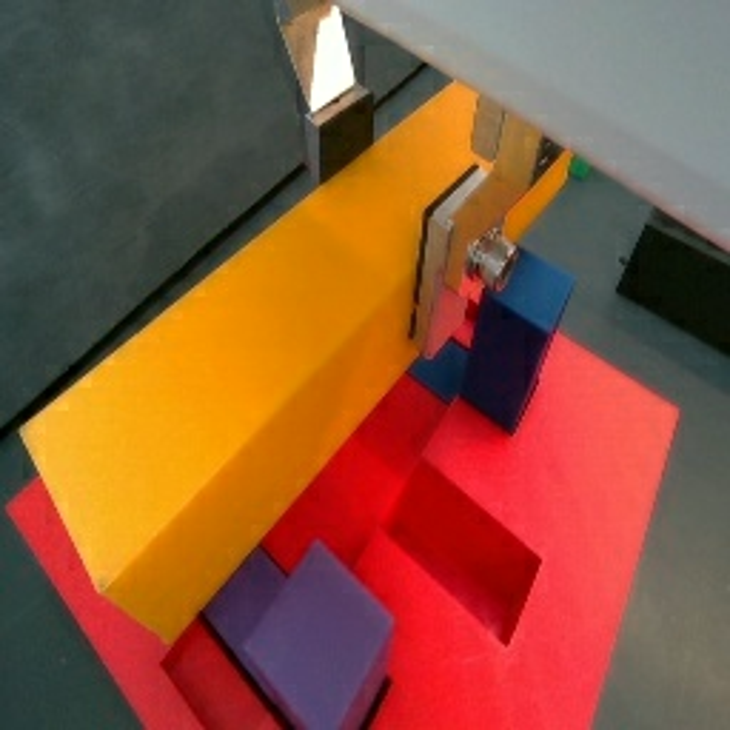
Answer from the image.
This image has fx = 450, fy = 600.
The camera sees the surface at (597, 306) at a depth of 13.2 in.
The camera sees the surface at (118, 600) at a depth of 3.3 in.
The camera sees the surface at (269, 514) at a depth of 4.6 in.
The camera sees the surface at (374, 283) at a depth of 4.6 in.
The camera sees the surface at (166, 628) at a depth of 4.1 in.
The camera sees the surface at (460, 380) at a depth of 9.7 in.
